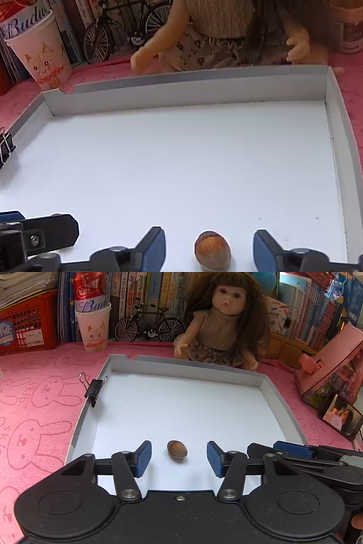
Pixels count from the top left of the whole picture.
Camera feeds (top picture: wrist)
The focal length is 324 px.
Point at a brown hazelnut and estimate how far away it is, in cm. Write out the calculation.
Pixel: (212, 250)
Endpoints: (198, 263), (227, 243)
Span in pixels = √((227 − 198)² + (263 − 243)²) = 35 px
True span ≈ 2.0 cm
Distance from the camera = focal length × true span / span in pixels = 324 × 2.0 / 35 = 18.5 cm
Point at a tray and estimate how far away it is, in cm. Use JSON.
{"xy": [183, 163], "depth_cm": 24.6}
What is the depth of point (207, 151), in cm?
25.0
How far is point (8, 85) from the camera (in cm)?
46.3
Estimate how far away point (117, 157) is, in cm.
26.5
